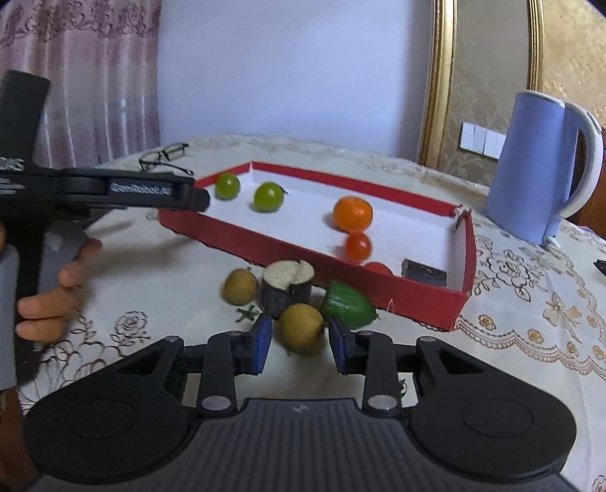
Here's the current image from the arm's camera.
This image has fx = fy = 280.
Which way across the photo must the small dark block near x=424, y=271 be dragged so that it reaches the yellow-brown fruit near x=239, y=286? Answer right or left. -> left
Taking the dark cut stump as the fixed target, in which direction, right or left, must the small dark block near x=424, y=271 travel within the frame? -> left
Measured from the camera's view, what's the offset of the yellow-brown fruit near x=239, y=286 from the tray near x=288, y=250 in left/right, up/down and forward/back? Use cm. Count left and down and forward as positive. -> (3.3, 2.5, -2.0)
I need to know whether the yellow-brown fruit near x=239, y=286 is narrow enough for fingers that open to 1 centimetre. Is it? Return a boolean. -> false
